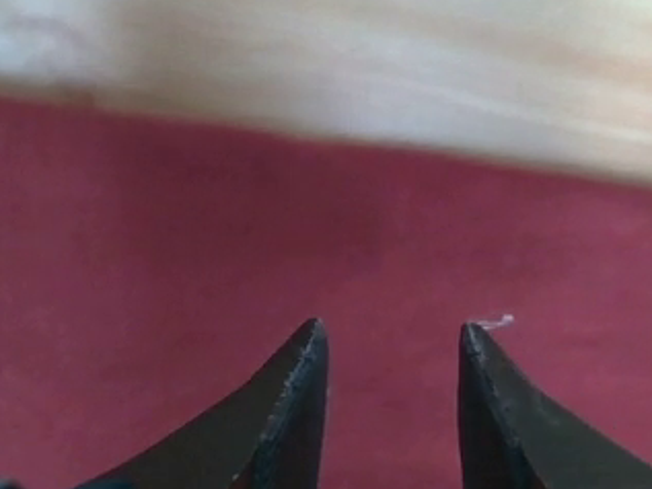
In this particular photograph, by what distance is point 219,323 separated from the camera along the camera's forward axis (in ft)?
0.601

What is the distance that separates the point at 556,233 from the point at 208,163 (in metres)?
0.086

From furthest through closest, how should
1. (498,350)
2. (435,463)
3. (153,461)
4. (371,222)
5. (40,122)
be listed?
(435,463) > (371,222) > (40,122) > (498,350) > (153,461)

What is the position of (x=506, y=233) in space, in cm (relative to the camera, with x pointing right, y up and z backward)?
(4.4, 0.3, -19.2)

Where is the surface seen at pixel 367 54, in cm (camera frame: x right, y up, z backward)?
(0.9, 4.1, -17.2)

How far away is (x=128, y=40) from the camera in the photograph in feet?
0.530

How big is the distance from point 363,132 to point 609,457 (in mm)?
106

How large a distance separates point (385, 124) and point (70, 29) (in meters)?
0.067

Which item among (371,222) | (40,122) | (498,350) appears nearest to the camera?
(498,350)

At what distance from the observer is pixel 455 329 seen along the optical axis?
19.7 cm

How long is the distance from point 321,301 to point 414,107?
0.049 m

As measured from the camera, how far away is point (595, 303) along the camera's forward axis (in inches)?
8.03

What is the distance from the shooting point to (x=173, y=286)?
0.178 meters

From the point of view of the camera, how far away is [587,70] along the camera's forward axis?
7.24 inches

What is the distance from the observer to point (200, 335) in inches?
7.22

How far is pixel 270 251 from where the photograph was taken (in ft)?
0.587

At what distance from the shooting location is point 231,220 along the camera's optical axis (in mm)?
174

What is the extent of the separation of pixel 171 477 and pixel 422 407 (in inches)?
5.11

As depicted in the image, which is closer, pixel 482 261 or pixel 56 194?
pixel 56 194

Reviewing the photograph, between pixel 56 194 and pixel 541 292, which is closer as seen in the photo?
pixel 56 194

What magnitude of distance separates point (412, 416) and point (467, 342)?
74 millimetres

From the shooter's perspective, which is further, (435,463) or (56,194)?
(435,463)

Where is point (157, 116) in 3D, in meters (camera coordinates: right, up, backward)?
(-0.034, 0.026, -0.167)
